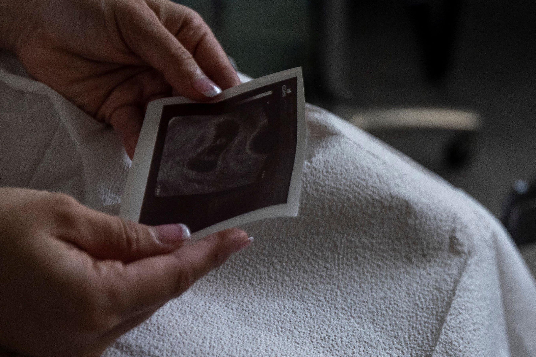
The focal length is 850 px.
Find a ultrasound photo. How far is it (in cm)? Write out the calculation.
Pixel: (220, 157)
Edge pixels: (121, 206), (305, 117)
Size in pixels = √((305 − 121)² + (206 − 117)²) = 204 px
True size ≈ 9.3 cm
Depth = focal length × true size / size in pixels = 850 × 9.3 / 204 = 38.8 cm
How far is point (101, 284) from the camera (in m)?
0.31
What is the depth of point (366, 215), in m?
0.39
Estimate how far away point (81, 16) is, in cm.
40.2
